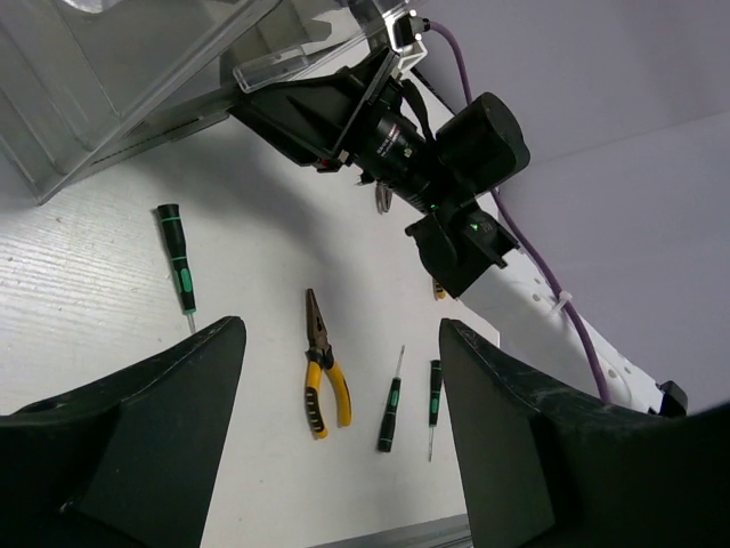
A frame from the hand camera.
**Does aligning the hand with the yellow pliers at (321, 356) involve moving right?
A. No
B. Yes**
A.

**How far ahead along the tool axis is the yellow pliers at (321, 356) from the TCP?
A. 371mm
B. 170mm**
B.

